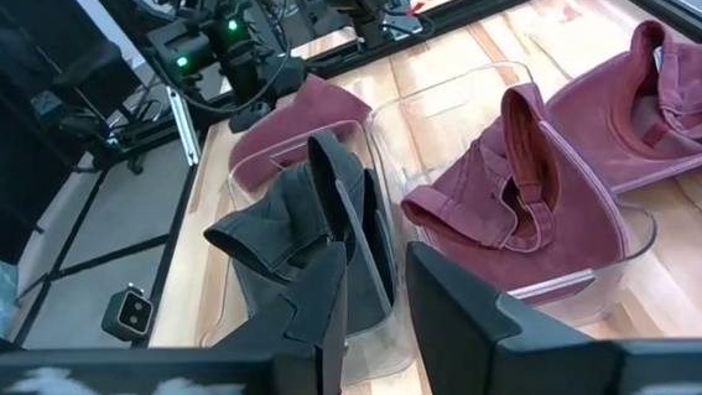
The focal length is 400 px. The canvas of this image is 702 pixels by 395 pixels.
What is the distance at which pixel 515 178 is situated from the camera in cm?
37.0

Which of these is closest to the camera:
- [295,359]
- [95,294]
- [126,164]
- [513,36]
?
[295,359]

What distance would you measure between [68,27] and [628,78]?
3301 millimetres

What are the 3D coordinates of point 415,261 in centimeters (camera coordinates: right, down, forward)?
(1.6, 1.6, 9.8)

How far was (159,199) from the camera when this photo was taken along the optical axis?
2279 mm

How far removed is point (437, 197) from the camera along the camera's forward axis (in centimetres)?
40.5

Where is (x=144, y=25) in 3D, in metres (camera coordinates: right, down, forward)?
(-0.338, -0.281, 0.645)

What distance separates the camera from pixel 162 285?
1.781 feet

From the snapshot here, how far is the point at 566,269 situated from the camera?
33.1 centimetres

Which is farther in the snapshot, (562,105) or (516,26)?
(516,26)

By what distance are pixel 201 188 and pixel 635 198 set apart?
588 mm

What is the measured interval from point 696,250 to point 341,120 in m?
0.411

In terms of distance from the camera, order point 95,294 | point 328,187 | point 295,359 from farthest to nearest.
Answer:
point 95,294 → point 328,187 → point 295,359

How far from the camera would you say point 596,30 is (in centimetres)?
56.3

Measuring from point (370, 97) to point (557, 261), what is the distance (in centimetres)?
41.3

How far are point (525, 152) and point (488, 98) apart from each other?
209 millimetres

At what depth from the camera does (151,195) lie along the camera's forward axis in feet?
7.719

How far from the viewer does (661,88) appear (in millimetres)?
413

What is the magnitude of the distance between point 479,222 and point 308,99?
0.304m

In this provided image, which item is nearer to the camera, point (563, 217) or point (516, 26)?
point (563, 217)

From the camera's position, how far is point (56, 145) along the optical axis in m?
2.742

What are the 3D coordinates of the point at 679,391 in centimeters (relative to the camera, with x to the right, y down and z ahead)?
(2.9, 1.7, 3.6)

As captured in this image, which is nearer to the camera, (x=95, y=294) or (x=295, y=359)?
(x=295, y=359)
